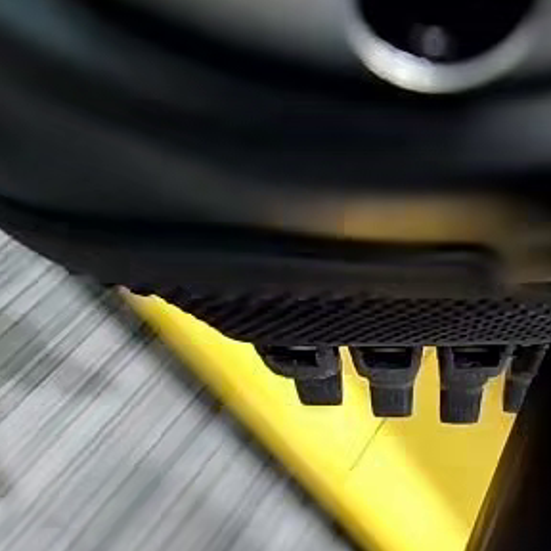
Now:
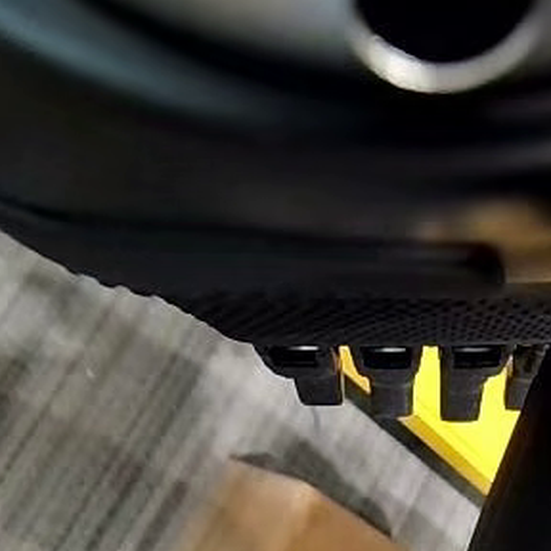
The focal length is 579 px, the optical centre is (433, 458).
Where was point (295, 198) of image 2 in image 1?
on the gripper
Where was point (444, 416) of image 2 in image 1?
on the gripper
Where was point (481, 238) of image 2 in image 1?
on the gripper
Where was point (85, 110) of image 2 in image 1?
on the gripper
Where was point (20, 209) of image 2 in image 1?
on the gripper
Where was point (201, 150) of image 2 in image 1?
on the gripper
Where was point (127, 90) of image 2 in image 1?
on the gripper
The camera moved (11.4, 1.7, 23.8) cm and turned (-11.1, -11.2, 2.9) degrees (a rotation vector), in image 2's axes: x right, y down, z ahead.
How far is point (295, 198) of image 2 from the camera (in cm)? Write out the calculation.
Same point in image 1: it moves with the camera, so can't triangulate
Depth: about 5.1 cm
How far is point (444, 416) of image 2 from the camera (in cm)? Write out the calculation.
Same point in image 1: it moves with the camera, so can't triangulate
Depth: about 16.4 cm
